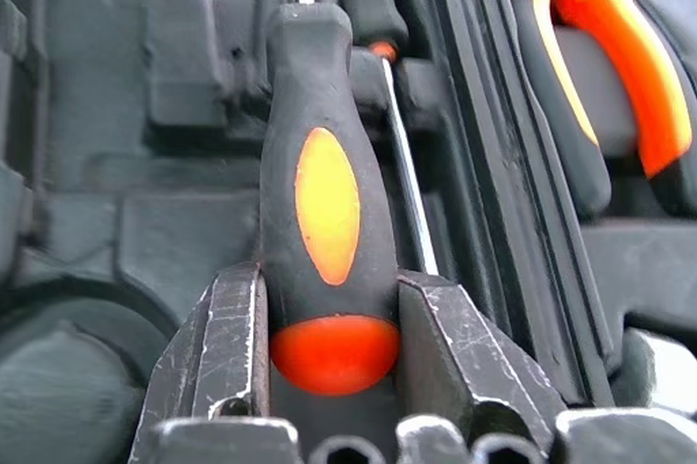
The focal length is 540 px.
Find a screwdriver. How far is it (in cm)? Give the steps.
Location: (328, 257)
Edge pixels: (260, 174), (377, 162)
Apparent span = √((377 − 260)² + (174 − 162)²) = 118 px
Physical span ≈ 2.2 cm
Depth = focal length × physical span ÷ apparent span = 540 × 2.2 ÷ 118 = 10.1 cm
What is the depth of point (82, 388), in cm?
11.2
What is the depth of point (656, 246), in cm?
13.9
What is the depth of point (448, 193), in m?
0.144
